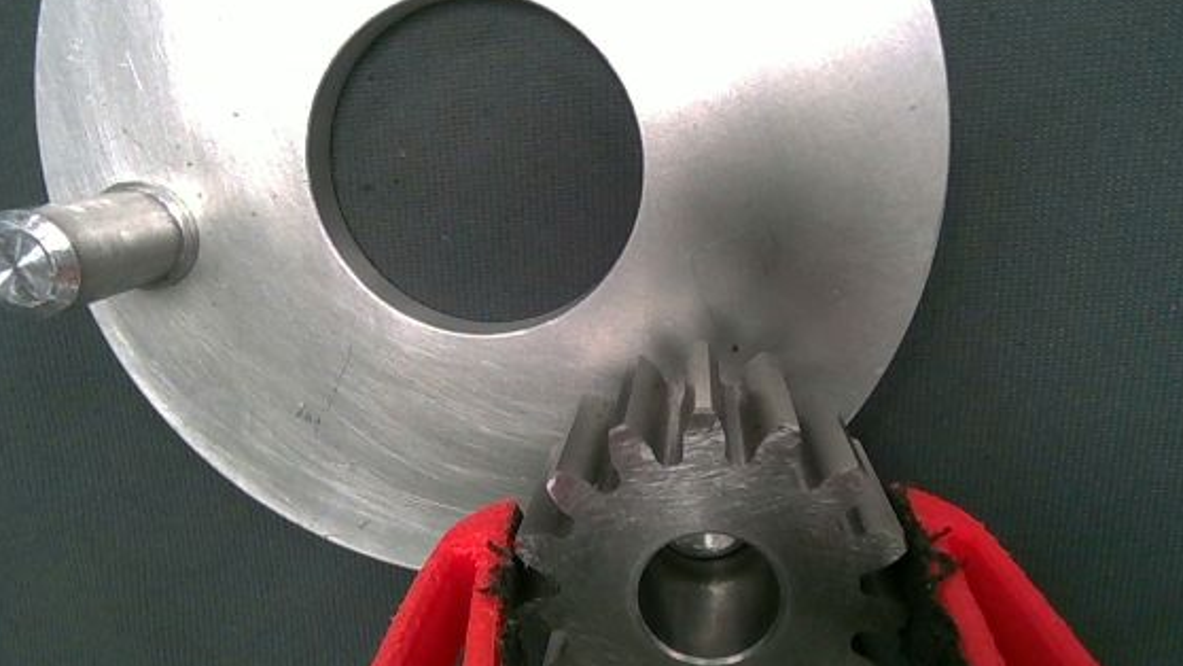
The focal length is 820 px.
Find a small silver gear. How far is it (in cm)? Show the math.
Pixel: (707, 527)
Edge pixels: (539, 595), (895, 516)
Span in the image = √((895 - 539)² + (595 - 516)²) = 365 px
True span ≈ 3.8 cm
Distance from the camera = focal length × true span / span in the image = 820 × 3.8 / 365 = 8.5 cm
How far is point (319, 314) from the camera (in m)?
0.126
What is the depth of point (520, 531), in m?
0.085
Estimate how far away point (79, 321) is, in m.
0.137
